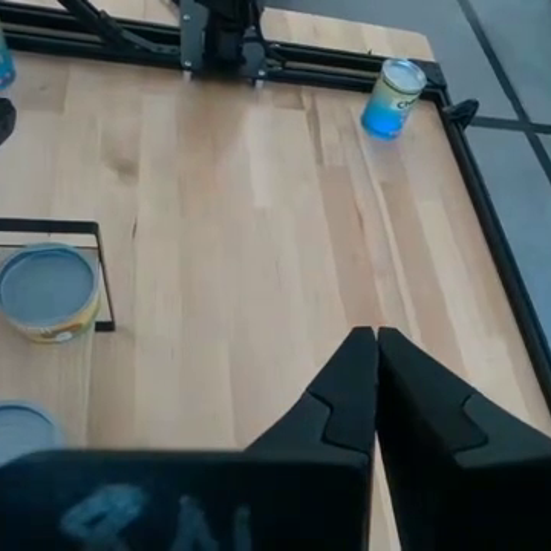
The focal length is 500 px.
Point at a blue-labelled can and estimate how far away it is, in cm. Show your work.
Pixel: (401, 83)
Endpoints: (378, 137), (409, 62)
Size in the image = √((409 - 378)² + (137 - 62)²) = 81 px
Real size ≈ 11.5 cm
Distance from the camera = focal length · real size / size in the image = 500 · 11.5 / 81 = 71.0 cm
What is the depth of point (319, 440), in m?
0.061
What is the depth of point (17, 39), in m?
0.655
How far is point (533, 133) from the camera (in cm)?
251.7
